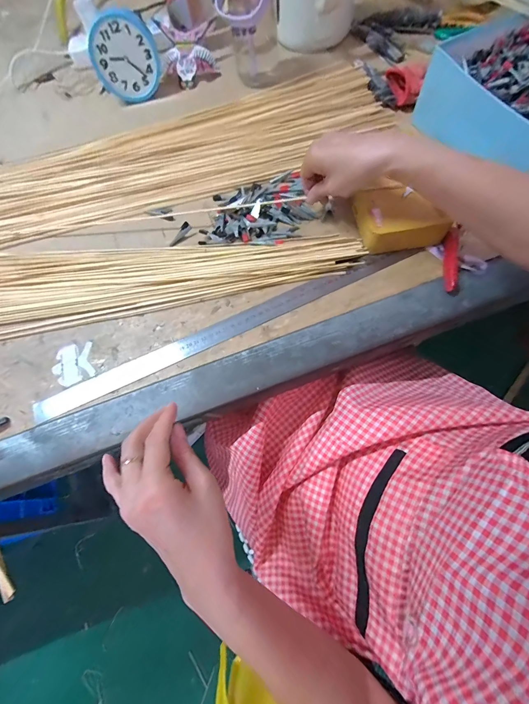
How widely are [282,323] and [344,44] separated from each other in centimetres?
63.9

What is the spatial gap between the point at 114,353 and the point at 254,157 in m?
0.385

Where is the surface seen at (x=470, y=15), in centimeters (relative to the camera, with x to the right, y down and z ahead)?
(41.3, -67.5, 59.9)

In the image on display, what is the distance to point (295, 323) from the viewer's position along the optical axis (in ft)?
1.249

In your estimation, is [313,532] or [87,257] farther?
[87,257]

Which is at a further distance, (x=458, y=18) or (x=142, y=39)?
(x=458, y=18)

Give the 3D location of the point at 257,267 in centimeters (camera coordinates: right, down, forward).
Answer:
(-0.9, -11.7, 41.1)

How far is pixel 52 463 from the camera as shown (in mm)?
333

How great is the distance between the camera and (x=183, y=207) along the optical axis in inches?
18.56

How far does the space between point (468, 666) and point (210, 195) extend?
1.849 feet

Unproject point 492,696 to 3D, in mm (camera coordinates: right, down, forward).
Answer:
(113, 171, 148)

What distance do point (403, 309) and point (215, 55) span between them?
0.670 m

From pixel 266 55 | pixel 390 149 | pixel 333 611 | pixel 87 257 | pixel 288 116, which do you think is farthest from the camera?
pixel 266 55

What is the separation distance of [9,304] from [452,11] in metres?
1.001

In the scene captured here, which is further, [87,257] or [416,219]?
[87,257]

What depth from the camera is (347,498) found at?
1.169ft

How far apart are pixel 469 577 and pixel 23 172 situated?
0.758 metres

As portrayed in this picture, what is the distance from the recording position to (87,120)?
61.3 cm

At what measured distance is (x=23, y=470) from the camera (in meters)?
0.335

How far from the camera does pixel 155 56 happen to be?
21.59 inches

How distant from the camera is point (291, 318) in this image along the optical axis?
384mm

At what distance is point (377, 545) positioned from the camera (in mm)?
307

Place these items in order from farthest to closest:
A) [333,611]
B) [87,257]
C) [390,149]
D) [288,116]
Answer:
[288,116] > [87,257] > [333,611] > [390,149]
